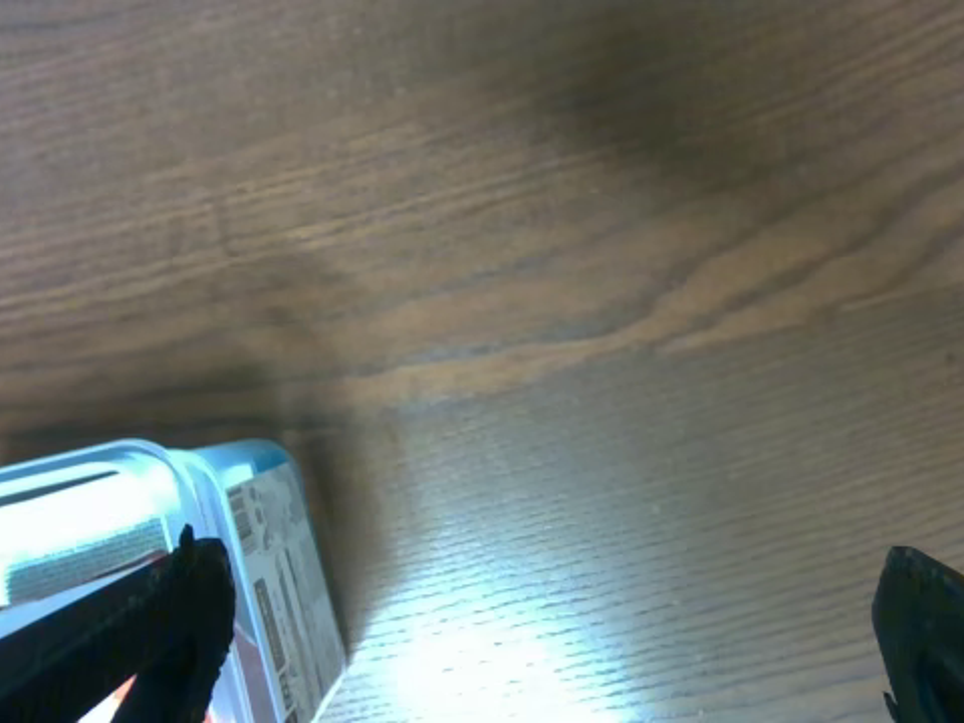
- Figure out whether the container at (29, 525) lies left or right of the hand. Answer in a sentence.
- To reach the container at (29, 525), the hand has to go left.
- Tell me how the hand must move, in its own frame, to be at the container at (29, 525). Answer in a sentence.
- In the end effector's frame, the offset from the fingertips to the container at (29, 525) is 17.8 cm to the left, 7.1 cm down and 10.2 cm forward.
